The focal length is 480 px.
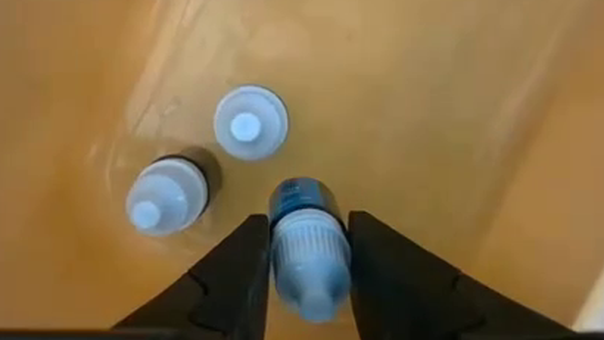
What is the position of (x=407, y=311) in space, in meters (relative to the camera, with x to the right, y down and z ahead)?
(0.016, 0.022, 0.075)

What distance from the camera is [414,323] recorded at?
2.84 inches

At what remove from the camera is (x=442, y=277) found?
74 millimetres

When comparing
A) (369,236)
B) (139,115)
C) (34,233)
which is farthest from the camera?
(139,115)

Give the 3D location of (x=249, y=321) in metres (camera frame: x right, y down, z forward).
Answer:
(-0.007, 0.021, 0.067)

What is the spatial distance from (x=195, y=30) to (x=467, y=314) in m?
0.107

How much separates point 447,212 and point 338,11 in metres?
0.068

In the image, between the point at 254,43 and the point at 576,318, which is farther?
the point at 254,43

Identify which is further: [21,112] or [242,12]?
[242,12]

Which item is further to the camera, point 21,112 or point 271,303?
point 271,303

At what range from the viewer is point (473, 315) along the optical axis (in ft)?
0.207

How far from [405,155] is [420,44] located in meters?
0.033

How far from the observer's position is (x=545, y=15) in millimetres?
142

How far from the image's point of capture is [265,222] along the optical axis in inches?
3.88

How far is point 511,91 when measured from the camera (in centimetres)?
14.4

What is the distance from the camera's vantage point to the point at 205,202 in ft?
0.373

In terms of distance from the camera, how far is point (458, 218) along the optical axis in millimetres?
147

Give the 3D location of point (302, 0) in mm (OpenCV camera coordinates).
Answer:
(0, -49, 137)

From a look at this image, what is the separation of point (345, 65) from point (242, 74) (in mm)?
30

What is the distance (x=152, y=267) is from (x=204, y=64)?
2.47 inches

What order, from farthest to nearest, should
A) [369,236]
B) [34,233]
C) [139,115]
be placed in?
[139,115] > [34,233] > [369,236]

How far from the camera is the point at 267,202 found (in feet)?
0.471

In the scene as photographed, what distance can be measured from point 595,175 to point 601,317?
0.066m
